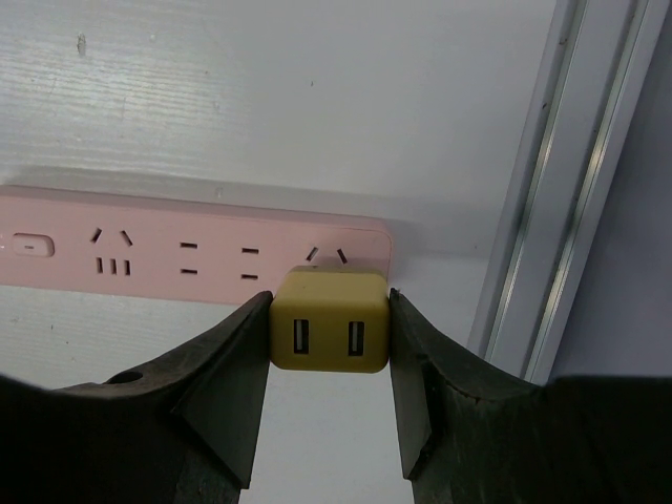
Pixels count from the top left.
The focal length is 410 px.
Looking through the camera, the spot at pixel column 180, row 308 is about 226 millimeters away.
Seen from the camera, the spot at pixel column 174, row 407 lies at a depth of 64 millimeters.
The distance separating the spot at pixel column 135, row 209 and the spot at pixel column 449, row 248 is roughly 153 millimeters.
